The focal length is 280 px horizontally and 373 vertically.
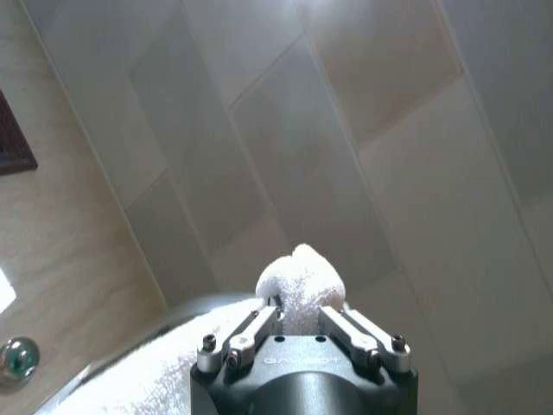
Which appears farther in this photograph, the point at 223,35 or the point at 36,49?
the point at 36,49

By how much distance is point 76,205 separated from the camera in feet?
3.315

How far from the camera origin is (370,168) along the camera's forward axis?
824 millimetres

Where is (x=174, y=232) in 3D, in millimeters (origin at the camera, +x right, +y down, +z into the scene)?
(-405, 58, 1088)

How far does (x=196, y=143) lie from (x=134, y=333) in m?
0.565

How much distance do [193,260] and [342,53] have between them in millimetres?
761

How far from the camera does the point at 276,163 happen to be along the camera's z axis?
0.904 m

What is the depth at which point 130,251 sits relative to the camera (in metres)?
1.134

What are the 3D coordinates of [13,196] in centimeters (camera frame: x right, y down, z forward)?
(-82.5, -3.5, 86.7)

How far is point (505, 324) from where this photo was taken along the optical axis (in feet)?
2.669

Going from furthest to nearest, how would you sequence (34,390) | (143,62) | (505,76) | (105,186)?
(105,186)
(143,62)
(34,390)
(505,76)

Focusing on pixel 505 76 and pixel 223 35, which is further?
pixel 223 35

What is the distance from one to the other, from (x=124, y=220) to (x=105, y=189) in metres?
0.113

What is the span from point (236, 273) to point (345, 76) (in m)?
0.629

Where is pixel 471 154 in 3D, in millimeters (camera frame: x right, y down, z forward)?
(510, -115, 744)

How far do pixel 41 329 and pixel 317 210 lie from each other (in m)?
0.865

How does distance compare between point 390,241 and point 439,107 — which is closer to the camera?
point 439,107

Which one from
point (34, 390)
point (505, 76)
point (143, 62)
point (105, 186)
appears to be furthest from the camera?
point (105, 186)

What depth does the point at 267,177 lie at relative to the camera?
92.4 cm

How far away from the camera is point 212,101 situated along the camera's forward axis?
3.030 feet

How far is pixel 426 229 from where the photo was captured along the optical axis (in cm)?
81.8

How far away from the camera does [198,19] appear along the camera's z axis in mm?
880

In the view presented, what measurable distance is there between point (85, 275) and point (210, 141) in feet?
1.827
